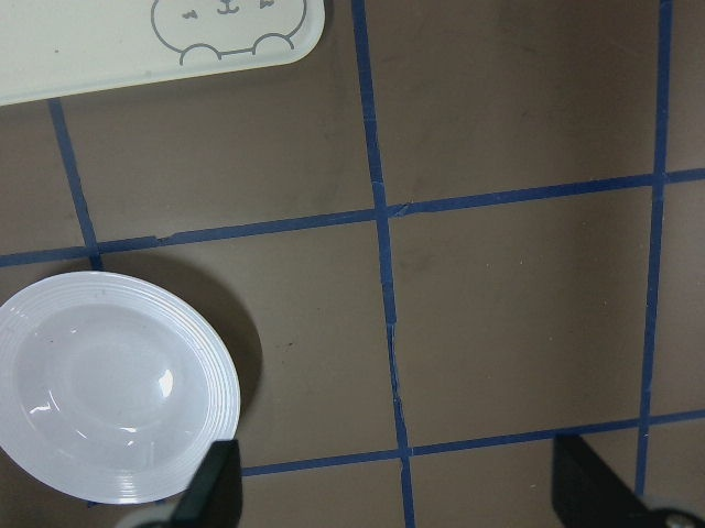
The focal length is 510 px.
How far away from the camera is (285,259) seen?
1.448 ft

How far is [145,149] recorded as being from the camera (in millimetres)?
411

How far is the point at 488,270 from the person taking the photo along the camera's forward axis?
451 mm

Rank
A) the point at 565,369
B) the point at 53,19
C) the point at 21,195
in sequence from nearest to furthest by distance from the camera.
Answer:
1. the point at 53,19
2. the point at 21,195
3. the point at 565,369

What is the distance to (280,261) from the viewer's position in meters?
0.44

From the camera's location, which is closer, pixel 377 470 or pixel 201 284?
pixel 201 284

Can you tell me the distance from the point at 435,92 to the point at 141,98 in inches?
9.08

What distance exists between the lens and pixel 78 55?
387 mm

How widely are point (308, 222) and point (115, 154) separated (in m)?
0.16

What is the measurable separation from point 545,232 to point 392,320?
0.504 ft

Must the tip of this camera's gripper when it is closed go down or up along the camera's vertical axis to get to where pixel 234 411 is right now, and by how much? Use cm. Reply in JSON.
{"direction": "down", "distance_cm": 7.2}

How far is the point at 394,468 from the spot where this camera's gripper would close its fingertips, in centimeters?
37.7

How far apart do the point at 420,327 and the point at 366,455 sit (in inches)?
5.69

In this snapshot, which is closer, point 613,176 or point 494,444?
point 613,176

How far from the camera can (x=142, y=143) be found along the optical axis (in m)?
0.41

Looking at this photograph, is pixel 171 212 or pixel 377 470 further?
pixel 377 470

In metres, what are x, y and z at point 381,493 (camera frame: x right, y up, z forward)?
(0.027, -0.231, 0.515)

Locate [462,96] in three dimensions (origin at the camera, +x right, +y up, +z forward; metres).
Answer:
(0.085, 0.134, 0.408)

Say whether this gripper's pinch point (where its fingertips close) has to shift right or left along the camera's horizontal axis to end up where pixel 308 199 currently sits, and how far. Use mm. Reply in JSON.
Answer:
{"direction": "left", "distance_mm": 50}

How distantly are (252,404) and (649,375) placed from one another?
37.7cm

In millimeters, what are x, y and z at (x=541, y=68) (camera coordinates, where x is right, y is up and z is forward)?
(147, 154, 403)

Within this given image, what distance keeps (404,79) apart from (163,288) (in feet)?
0.88

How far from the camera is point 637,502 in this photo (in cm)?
11.2

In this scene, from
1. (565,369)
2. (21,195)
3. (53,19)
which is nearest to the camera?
(53,19)

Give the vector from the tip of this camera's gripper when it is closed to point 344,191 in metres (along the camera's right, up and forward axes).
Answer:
(-0.021, 0.118, 0.266)

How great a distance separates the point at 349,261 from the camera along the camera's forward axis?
0.44 meters

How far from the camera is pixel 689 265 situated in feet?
1.50
